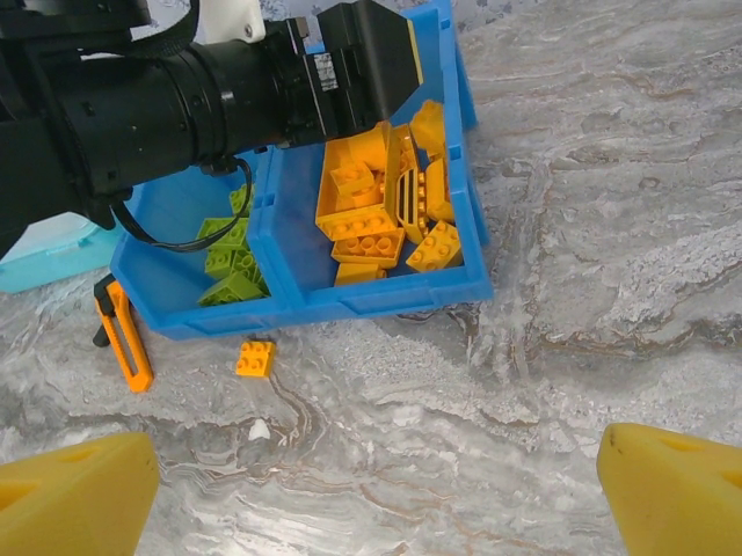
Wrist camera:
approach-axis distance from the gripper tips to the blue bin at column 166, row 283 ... 312 mm
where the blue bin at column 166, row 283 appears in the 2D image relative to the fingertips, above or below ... above
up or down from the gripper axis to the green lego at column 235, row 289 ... down
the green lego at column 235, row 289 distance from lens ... 398 mm
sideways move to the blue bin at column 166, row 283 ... 193 mm to the left
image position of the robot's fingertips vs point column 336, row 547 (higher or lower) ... higher
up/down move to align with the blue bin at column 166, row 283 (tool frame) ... 112 mm down
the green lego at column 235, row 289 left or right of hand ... left
